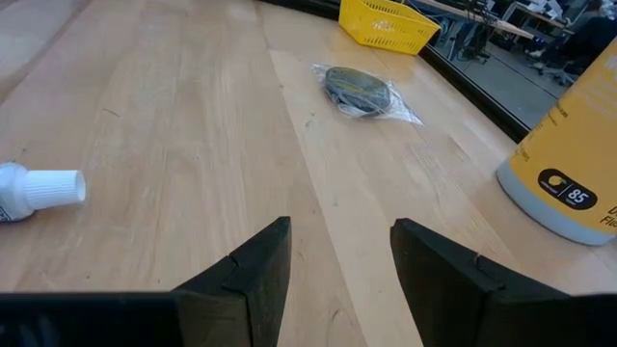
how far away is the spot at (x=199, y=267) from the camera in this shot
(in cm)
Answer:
15.0 cm
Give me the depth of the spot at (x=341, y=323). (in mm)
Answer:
151 mm
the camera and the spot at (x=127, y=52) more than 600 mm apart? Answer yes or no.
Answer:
no
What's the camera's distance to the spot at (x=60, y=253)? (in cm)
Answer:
13.5 cm
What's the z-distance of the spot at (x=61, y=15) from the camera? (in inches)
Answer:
11.3 in
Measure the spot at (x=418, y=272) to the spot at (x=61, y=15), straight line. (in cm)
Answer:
37.4 cm
